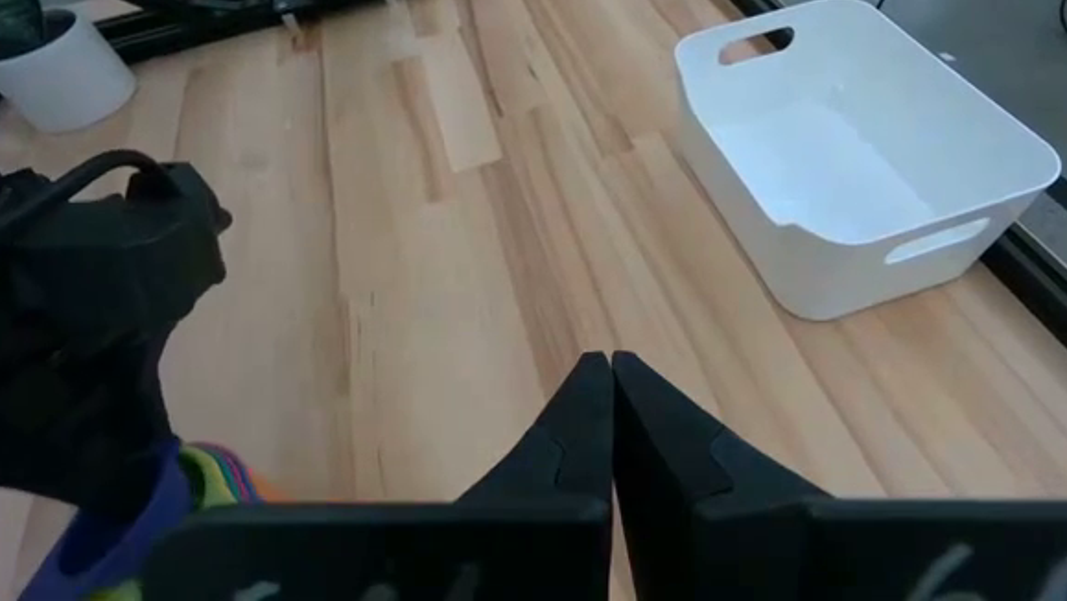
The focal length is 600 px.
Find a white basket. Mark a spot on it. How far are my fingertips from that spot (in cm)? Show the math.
Where the fingertips would meet: pixel (612, 372), depth ≈ 10.9 cm
White basket: pixel (867, 166), depth ≈ 41.1 cm
Ahead = object depth − fingertip depth = 41.1 − 10.9 = 30.2 cm
Right of the fingertips ≈ 20.6 cm
Down from the fingertips ≈ -9.0 cm
Distance = √(ahead² + right² + down²) = √(30.2² + 20.6² + (-9.0)²) = 37.6 cm
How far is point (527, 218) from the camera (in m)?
0.422
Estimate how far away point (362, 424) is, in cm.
33.9
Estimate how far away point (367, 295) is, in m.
0.397
